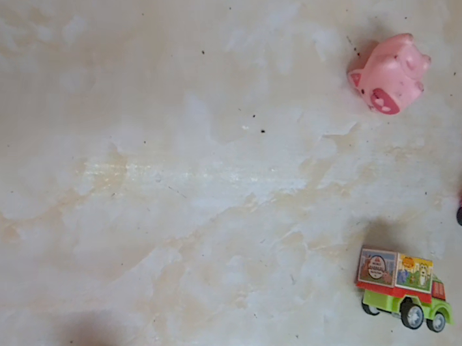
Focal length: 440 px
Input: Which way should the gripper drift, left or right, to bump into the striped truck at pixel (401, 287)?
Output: right
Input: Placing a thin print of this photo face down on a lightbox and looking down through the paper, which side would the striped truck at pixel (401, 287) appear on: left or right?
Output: left
